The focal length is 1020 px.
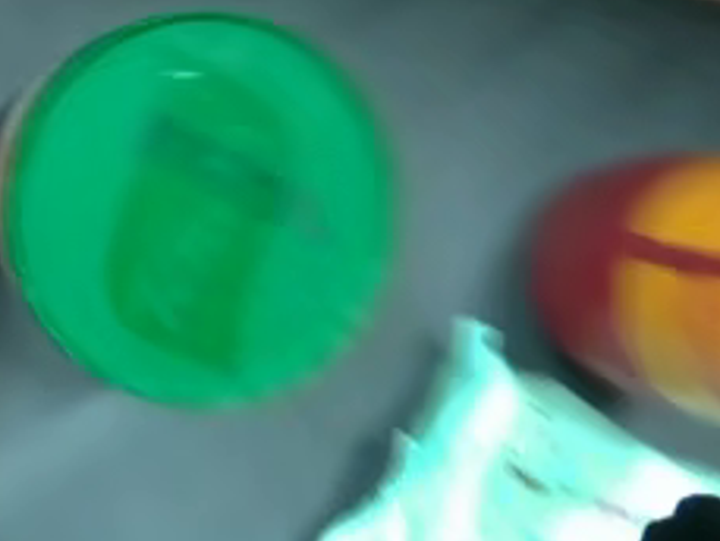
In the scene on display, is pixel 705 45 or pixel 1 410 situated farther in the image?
pixel 705 45

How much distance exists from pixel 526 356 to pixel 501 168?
0.165 ft

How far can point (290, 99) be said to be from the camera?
16.7cm

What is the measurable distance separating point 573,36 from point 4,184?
17.4 centimetres

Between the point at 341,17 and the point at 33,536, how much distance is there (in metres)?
0.150

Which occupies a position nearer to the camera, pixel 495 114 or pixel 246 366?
pixel 246 366

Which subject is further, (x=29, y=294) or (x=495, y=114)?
(x=495, y=114)

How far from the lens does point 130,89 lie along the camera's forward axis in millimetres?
157

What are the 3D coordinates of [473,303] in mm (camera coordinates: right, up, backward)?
(28, -8, -280)

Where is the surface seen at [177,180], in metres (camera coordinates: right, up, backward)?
(-0.029, 0.014, -0.161)

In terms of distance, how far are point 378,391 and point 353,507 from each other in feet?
0.100

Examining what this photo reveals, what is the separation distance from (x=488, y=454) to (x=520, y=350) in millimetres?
31

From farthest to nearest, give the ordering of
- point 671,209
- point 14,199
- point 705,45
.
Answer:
point 705,45 > point 671,209 > point 14,199

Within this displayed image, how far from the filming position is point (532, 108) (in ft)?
0.921

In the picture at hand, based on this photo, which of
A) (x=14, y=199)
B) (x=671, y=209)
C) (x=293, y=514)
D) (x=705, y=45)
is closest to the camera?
(x=14, y=199)

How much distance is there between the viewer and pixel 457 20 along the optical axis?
0.270 meters

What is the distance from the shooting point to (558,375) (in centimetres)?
28.7

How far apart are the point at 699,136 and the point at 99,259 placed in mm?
197

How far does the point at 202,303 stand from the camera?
16.4 centimetres

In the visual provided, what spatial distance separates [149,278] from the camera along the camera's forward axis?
0.526 ft

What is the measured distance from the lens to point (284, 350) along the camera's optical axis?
170 millimetres

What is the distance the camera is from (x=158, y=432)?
0.252 metres

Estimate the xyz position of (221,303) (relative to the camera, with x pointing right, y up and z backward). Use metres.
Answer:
(-0.023, -0.005, -0.165)
